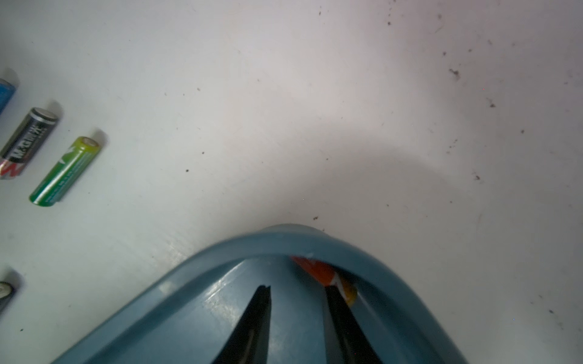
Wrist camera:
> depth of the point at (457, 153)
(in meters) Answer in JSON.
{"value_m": 0.12}
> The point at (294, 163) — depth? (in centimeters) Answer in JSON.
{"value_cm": 12}
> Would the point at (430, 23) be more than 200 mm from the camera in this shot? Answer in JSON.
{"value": false}
